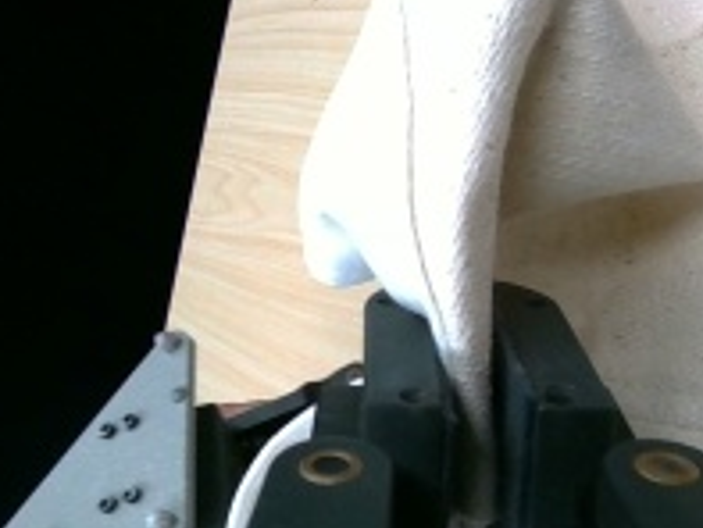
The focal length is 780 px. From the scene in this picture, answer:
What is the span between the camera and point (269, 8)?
0.52 meters

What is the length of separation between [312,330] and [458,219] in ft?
1.18

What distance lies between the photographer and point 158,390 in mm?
222

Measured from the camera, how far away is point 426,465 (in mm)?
82

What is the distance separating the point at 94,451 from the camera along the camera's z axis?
8.34 inches

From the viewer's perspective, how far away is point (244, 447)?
0.814 ft

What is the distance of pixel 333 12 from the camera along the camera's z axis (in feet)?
1.53

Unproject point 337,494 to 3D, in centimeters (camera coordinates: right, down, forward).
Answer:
(-0.1, 2.0, 6.8)

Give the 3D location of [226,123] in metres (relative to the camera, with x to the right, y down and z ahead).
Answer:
(-0.087, -0.098, 0.551)

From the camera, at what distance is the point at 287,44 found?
50.1cm

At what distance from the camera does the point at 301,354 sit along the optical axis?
1.488 ft

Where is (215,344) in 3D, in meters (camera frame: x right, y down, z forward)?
(-0.091, 0.055, 0.529)

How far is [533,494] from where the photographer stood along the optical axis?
0.257ft
